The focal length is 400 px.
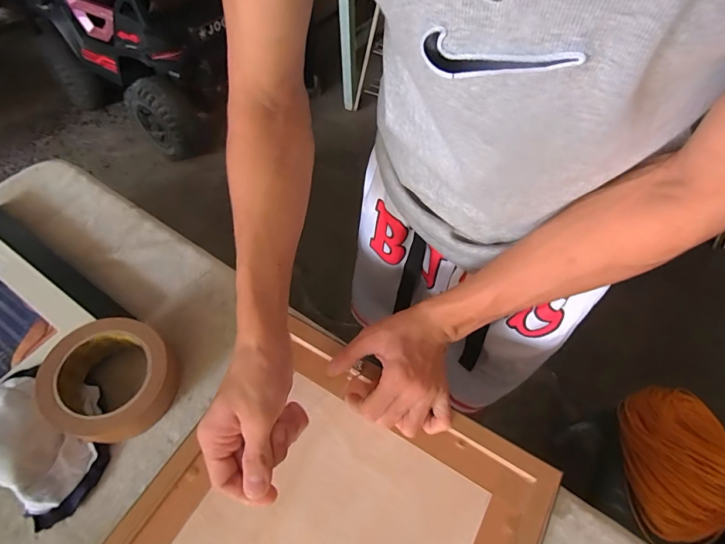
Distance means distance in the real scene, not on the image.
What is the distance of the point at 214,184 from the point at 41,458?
1.311m

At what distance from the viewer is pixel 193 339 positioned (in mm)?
455

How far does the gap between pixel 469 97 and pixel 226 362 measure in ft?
1.172

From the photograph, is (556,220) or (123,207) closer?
(556,220)

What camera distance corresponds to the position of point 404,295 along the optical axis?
59.3 centimetres

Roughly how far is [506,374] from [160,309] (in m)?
0.446

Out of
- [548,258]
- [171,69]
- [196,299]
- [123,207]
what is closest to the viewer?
[548,258]

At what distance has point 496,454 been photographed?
0.377 meters

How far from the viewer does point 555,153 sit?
0.250 m

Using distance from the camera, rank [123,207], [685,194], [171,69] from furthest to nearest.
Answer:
[171,69], [123,207], [685,194]

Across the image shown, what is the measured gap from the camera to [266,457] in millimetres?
297

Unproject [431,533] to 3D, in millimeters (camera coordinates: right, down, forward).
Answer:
(59, 224, 347)

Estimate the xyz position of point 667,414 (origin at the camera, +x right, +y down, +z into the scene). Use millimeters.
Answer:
(548, 256, 727)

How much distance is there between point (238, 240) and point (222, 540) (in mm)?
253

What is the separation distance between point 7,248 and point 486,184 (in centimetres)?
58.7

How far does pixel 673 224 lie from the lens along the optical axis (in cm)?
27.0

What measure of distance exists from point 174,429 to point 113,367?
0.328 feet

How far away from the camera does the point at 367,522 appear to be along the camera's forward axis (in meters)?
0.352

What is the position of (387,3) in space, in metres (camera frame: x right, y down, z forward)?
(0.013, -0.141, 0.213)

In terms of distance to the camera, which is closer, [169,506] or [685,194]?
[685,194]

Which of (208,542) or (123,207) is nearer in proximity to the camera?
(208,542)

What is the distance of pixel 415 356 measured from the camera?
0.368 meters

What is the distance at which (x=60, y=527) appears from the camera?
35.2cm
